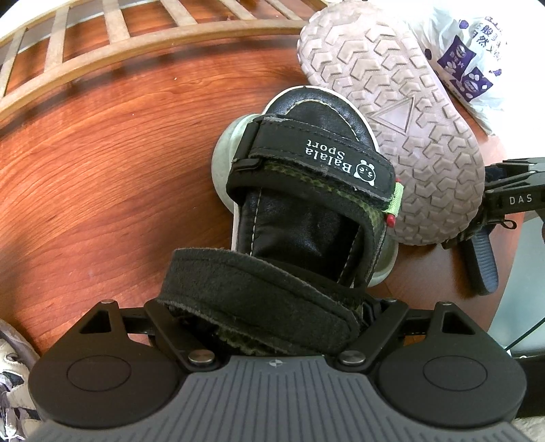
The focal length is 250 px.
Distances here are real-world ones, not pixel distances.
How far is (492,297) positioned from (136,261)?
44.7 centimetres

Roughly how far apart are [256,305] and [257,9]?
0.359 metres

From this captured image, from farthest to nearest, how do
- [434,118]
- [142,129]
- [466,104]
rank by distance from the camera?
[466,104] → [142,129] → [434,118]

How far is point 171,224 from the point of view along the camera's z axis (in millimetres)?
173

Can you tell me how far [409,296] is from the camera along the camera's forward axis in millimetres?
219

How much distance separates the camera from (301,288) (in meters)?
0.071

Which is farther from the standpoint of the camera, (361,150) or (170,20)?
(170,20)

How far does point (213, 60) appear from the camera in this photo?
23.9 cm

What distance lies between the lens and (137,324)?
3.23 inches

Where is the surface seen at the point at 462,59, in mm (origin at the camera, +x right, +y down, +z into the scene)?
(398, -358, 354)

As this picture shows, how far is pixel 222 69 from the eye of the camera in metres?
0.238

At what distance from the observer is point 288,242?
0.104 meters

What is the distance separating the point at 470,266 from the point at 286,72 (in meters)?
0.330

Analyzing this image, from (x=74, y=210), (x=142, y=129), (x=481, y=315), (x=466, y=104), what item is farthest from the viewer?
(x=466, y=104)

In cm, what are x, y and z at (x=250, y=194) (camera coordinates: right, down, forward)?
(-1.2, -1.3, 10.8)

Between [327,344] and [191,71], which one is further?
[191,71]

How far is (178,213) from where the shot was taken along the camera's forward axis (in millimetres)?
177

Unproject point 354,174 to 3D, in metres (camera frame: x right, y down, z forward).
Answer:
(0.031, -0.021, 0.100)

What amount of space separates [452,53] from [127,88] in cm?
59.6

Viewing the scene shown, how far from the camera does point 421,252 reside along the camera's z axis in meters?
0.242

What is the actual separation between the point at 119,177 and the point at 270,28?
208mm

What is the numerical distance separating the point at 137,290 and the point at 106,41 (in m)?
0.227
